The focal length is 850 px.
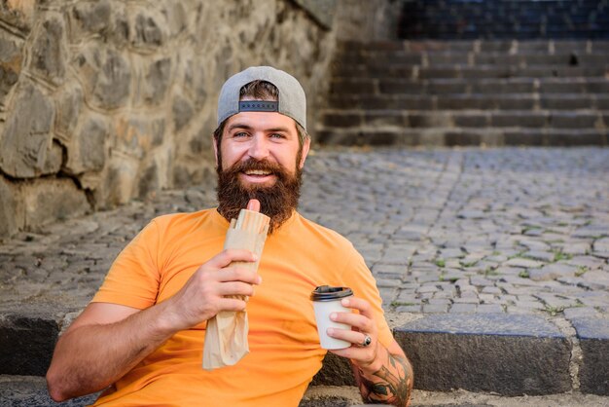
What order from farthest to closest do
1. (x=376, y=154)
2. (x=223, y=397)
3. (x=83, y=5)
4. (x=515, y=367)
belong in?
(x=376, y=154), (x=83, y=5), (x=515, y=367), (x=223, y=397)

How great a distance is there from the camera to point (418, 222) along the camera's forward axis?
213 inches

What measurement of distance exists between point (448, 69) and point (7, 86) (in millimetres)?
8362

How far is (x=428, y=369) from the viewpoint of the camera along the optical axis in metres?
2.90

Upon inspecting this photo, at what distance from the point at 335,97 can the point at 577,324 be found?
8365 millimetres

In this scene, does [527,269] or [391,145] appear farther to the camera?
[391,145]

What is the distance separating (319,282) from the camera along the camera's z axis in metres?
2.36

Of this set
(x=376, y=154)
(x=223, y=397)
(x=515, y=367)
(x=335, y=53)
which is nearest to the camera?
(x=223, y=397)

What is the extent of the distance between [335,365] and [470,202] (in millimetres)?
3519

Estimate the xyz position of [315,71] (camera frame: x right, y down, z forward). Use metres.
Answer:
(0.14, -1.65, 10.65)

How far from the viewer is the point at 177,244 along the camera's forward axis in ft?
7.78

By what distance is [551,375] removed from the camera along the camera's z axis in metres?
2.79

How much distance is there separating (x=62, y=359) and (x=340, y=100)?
9.10 meters

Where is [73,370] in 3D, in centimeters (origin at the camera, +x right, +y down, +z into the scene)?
(-58, 42, 214)

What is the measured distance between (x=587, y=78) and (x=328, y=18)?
136 inches

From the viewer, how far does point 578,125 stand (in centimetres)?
1026

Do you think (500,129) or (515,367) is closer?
(515,367)

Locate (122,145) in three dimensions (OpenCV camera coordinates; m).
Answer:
(-1.15, -0.36, 5.37)

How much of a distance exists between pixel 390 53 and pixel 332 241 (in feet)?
32.2

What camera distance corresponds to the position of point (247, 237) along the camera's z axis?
6.44ft

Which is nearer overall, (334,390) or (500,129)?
(334,390)

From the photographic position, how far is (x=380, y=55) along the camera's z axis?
1195cm

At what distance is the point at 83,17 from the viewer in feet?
15.4
